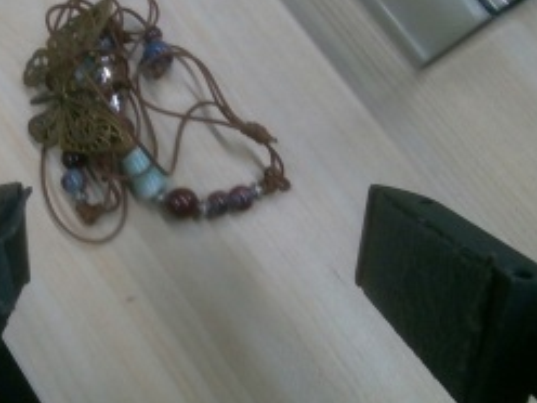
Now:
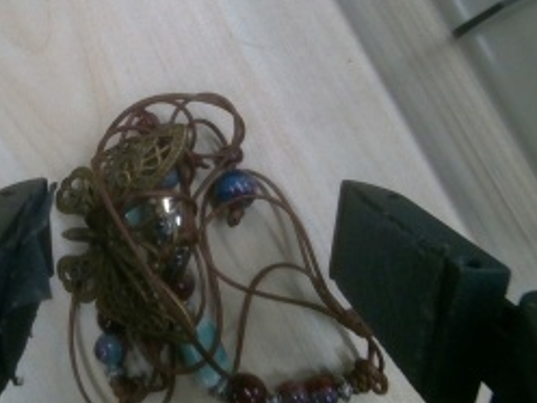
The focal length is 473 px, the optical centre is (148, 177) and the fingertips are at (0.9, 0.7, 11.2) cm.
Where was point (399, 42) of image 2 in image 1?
out of view
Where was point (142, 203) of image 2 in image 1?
[84, 57]
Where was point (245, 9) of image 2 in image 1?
out of view
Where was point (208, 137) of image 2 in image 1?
[134, 22]
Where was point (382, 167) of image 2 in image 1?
[269, 35]
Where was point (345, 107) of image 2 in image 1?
out of view
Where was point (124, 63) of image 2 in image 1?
out of view
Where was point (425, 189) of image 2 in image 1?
[304, 48]
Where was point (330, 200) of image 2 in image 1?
[232, 61]
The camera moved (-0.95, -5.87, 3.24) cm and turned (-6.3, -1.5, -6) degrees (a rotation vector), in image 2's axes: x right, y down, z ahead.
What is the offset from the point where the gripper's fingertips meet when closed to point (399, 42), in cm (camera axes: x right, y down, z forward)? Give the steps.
Same point in image 1: out of view, so can't triangulate
Estimated depth ≈ 12.5 cm
Right of the camera = (x - centre x) × depth / focal length = (399 - 148) × 12.5 / 473 = 6.6 cm
Down from the camera = (y - centre y) × depth / focal length = (42 - 177) × 12.5 / 473 = -3.6 cm
Offset = (right, down, depth) - fingertips = (6.6, -3.6, 12.5) - (0.9, 0.7, 11.2) = (5.7, -4.3, 1.3) cm
Between the fingers? no
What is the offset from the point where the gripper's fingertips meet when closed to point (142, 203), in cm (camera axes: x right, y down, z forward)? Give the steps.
Same point in image 1: (84, 57)
Lens distortion: small
With the camera's turn undone = (84, 57) rotated by (6.3, 1.5, 6) degrees = (111, -5)
Shift in y = -5 - 203 = -208 px
Pixels from centre = -5 - 177 = -182 px
Depth = (focal length × move down - pixels from centre × move ahead) / shift = (473 × (-5.87) - (-182) × 3.24) / (-208) = (-2776.51 - (-589.68)) / (-208) = -2186.83 / (-208) = 10.5 cm
Right of the camera = (x - centre x) × depth / focal length = (142 - 148) × 10.5 / 473 = -0.1 cm
Down from the camera = (y - centre y) × depth / focal length = (203 - 177) × 10.5 / 473 = 0.6 cm
Offset = (right, down, depth) - fingertips = (-0.1, 0.6, 10.5) - (0.9, 0.7, 11.2) = (-1.0, -0.1, -0.7) cm
Between the fingers? yes
